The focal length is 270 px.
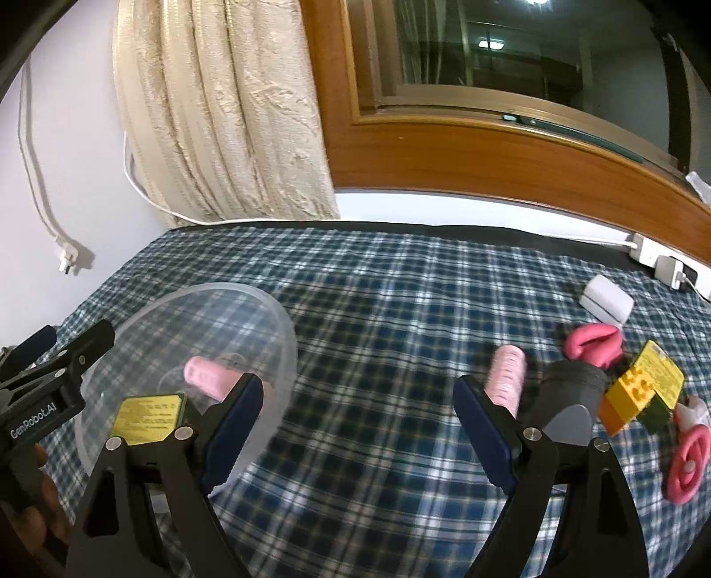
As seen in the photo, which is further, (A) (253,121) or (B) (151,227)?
(B) (151,227)

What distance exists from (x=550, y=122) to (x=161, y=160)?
2.226 feet

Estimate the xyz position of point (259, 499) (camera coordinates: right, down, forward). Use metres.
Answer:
(-0.058, 0.119, 0.125)

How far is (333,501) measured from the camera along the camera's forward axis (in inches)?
4.89

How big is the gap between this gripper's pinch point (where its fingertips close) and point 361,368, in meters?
0.074

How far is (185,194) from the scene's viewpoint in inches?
17.20

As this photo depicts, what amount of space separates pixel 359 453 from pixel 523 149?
39.2 centimetres

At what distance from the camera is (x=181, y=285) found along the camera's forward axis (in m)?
0.326

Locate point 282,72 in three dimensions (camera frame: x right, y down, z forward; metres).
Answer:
(-0.099, -0.307, 0.262)

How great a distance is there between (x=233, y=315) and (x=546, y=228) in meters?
0.439

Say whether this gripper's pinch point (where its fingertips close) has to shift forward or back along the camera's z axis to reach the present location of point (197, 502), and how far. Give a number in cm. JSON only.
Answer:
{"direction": "back", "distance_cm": 8.8}

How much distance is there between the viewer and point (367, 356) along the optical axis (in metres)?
0.212

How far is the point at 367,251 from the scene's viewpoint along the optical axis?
34.2 centimetres

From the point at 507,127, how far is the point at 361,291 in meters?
0.290

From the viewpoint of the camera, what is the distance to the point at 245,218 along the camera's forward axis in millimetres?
473

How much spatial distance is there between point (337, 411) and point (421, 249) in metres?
0.235

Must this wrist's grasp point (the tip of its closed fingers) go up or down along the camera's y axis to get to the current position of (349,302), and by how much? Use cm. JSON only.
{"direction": "up", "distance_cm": 3.6}

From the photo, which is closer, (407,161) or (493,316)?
(493,316)

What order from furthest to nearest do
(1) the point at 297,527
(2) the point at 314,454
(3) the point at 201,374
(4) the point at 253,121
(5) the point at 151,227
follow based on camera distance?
(5) the point at 151,227 > (4) the point at 253,121 > (3) the point at 201,374 > (2) the point at 314,454 > (1) the point at 297,527

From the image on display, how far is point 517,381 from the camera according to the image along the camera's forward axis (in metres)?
0.152

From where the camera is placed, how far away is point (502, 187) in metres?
0.321

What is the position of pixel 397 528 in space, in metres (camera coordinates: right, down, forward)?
(0.022, 0.123, 0.109)

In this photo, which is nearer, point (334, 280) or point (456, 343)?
point (456, 343)

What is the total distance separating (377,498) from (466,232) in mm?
347

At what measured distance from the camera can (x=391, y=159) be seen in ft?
1.147

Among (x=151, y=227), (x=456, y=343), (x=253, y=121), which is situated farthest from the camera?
(x=151, y=227)

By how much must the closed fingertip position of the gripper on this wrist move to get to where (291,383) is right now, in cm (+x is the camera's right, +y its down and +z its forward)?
(-4.1, 1.4, 3.0)
